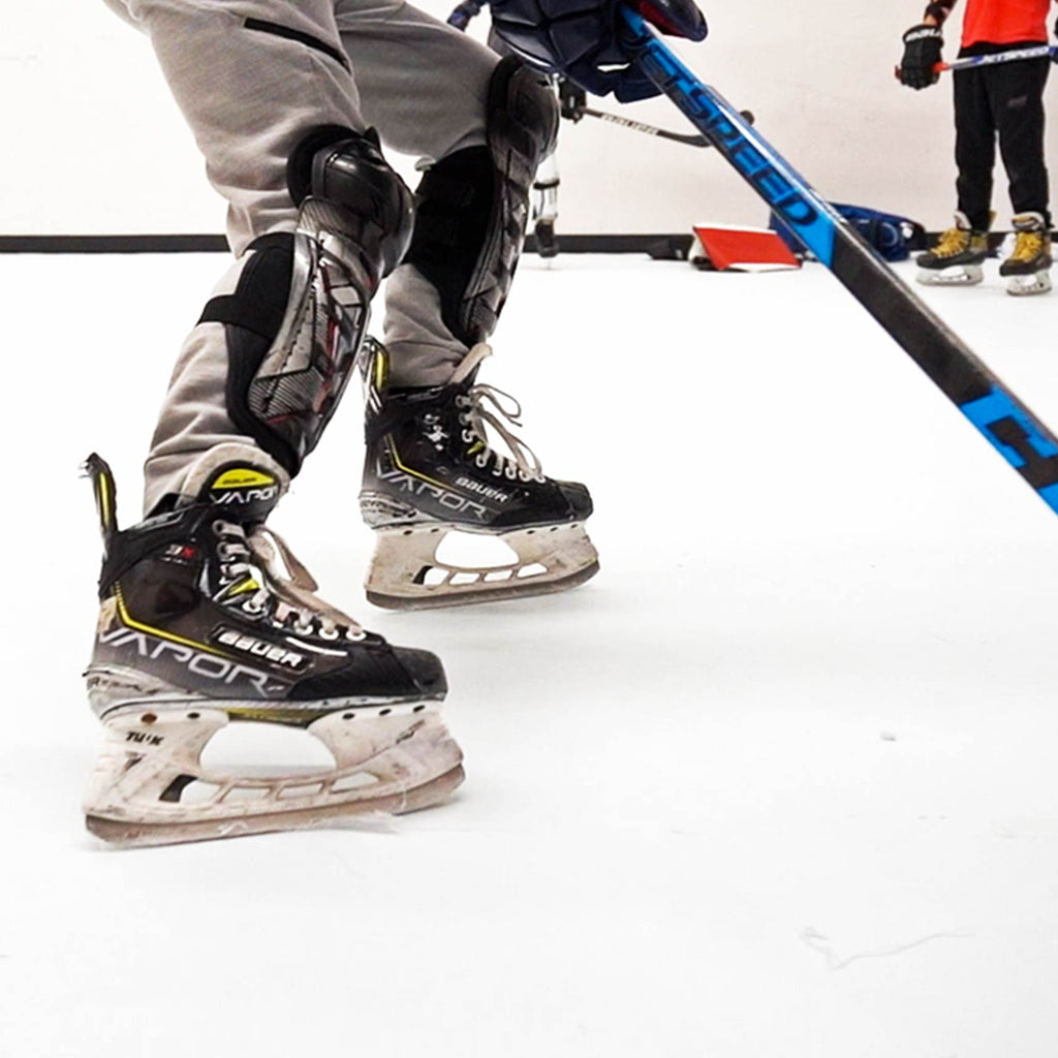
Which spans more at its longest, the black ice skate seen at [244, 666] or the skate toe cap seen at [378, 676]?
the black ice skate
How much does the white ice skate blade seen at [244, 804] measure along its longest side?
0.30 metres
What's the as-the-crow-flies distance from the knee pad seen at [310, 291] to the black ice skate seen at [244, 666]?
0.33 metres
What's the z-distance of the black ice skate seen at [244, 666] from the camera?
1.68 metres
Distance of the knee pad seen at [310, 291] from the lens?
1.77 metres
